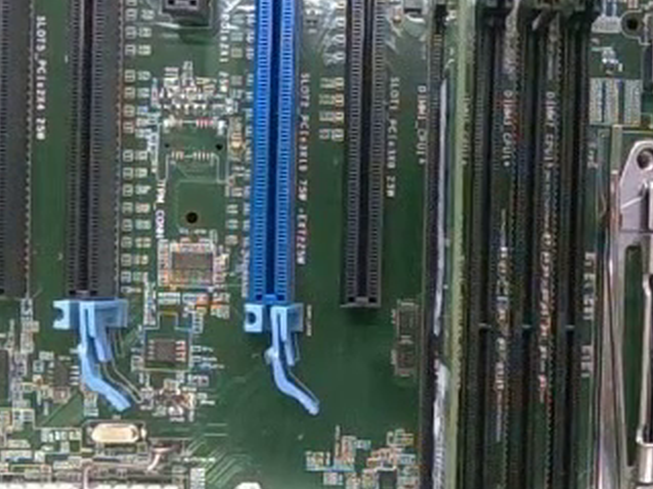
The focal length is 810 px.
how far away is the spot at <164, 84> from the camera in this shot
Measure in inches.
About 7.8in

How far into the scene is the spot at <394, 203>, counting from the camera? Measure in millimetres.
About 192mm

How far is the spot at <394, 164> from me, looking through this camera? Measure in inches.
About 7.6in

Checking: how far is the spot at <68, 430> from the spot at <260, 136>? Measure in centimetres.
About 8.2cm

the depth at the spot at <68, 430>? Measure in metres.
About 0.193m

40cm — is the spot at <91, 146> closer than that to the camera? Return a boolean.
True

